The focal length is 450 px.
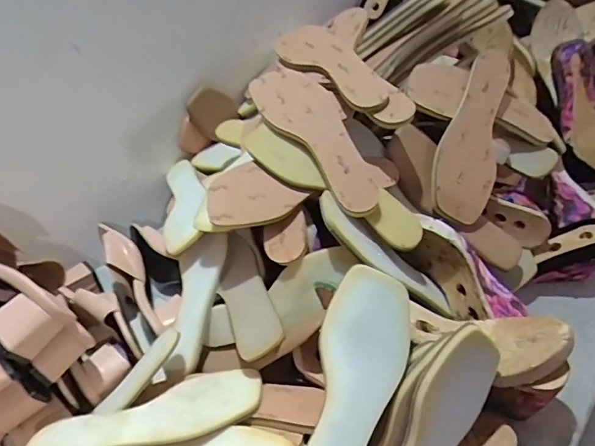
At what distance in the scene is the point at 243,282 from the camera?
1.874ft

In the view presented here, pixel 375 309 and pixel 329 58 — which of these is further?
pixel 329 58

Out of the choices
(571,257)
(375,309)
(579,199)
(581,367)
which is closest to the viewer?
(375,309)

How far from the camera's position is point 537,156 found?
642 millimetres

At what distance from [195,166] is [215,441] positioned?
46.9 cm

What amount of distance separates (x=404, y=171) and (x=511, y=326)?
0.232 metres

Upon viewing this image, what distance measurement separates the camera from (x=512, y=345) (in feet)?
1.590

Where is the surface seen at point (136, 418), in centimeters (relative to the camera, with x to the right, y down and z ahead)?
(-16.9, 20.5, 47.1)

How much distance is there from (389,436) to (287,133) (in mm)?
361

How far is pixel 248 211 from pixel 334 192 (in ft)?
0.347

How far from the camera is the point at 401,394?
43.3 centimetres

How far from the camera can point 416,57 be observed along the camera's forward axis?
727 millimetres

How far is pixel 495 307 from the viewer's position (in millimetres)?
541

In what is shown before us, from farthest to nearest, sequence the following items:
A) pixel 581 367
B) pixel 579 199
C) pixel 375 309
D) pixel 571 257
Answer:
pixel 579 199 > pixel 571 257 > pixel 581 367 > pixel 375 309

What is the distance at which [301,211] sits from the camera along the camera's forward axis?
0.549 m

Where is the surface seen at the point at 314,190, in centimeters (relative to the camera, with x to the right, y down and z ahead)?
(2.0, -4.0, 55.1)

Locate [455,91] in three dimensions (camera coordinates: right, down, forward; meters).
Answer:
(0.218, -0.181, 0.619)

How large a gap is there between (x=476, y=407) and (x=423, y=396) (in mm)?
74

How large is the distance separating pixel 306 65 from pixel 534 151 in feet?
1.149

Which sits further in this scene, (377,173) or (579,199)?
(579,199)

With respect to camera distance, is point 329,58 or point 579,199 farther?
point 579,199

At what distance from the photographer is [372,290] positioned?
1.396 feet

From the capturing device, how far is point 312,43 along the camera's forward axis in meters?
0.634
